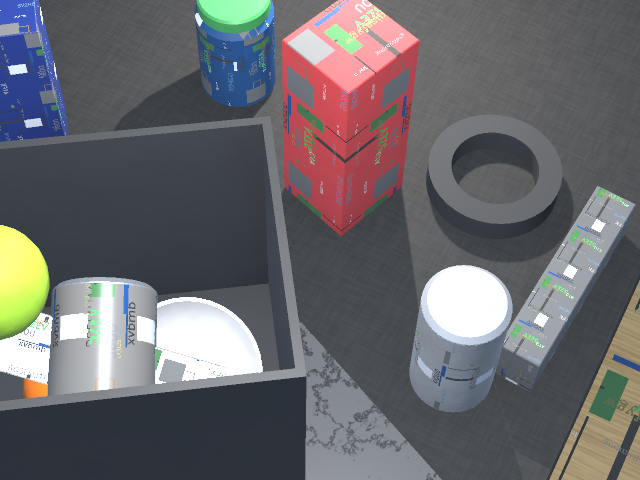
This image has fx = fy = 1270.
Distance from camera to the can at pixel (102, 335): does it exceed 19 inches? Yes
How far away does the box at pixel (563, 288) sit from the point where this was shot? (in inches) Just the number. 39.5
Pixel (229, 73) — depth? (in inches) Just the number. 43.6
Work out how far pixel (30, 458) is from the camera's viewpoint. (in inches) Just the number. 32.1
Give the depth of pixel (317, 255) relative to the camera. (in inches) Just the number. 42.2
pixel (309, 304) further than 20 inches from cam Yes
